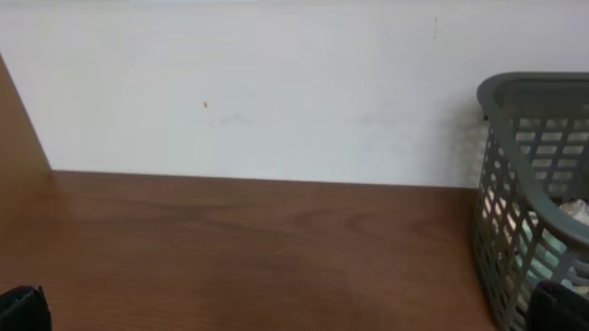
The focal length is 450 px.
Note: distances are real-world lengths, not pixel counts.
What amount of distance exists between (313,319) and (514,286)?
0.854ft

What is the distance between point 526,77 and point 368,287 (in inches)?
14.28

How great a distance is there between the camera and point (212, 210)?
2.643 feet

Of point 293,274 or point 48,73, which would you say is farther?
point 48,73

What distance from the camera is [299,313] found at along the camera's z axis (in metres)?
0.647

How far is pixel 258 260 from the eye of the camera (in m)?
0.720

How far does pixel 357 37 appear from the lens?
0.673 m

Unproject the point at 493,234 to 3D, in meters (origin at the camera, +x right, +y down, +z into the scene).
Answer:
(0.258, 0.089, 0.605)

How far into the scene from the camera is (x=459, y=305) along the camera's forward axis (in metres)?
0.659

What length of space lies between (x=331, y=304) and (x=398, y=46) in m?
0.394

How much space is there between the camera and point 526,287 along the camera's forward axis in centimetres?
52.0

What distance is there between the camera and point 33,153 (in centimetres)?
83.6

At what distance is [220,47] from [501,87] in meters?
0.409

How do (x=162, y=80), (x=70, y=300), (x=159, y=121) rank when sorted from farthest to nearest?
(x=159, y=121) > (x=162, y=80) > (x=70, y=300)

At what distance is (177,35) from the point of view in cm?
69.2

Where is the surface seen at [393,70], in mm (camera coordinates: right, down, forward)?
(151, -147, 701)

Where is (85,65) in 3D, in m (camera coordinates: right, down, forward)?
(-0.361, -0.173, 0.739)

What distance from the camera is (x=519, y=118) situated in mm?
630

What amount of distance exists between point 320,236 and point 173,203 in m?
0.279

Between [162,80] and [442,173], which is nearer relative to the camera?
[162,80]

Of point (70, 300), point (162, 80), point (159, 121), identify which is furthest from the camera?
point (159, 121)

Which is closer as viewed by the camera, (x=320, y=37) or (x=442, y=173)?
(x=320, y=37)

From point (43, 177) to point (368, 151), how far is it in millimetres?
647
